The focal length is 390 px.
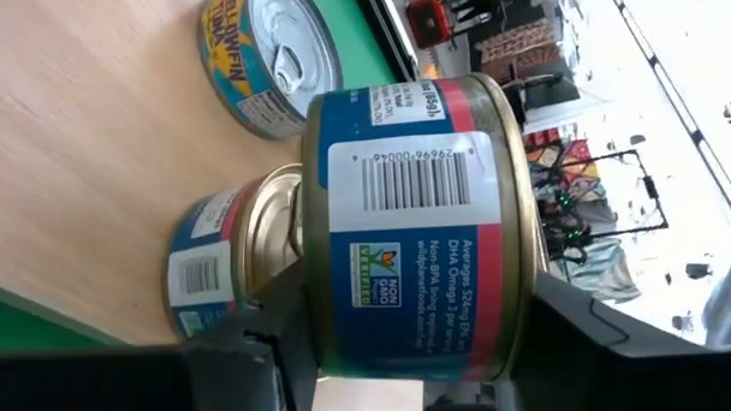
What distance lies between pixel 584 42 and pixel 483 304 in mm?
5318

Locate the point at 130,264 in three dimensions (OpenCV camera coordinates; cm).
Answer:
(-7.8, 2.0, 12.9)

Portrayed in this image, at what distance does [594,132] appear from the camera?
3964mm

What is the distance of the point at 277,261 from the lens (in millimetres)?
136

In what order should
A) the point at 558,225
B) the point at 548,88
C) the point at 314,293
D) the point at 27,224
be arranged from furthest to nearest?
the point at 548,88
the point at 558,225
the point at 27,224
the point at 314,293

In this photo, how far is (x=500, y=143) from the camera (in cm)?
8.1

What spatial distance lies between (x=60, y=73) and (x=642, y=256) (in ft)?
13.56

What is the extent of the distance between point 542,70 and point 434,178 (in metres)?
5.02

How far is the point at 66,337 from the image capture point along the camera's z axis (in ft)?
0.37

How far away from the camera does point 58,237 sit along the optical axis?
111mm

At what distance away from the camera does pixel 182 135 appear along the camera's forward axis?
15.9 cm

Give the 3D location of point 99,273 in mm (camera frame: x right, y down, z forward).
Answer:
(-82, 21, 119)

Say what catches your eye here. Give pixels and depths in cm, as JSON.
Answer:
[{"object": "like tin", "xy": [213, 270], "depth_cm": 12.8}, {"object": "yellowfin tin", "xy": [274, 60], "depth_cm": 18.4}]

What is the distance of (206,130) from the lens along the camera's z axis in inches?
6.75

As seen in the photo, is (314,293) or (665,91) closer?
(314,293)

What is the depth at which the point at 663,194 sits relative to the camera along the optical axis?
348.0cm

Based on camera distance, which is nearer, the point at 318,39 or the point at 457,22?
the point at 318,39

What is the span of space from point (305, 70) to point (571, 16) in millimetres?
5448
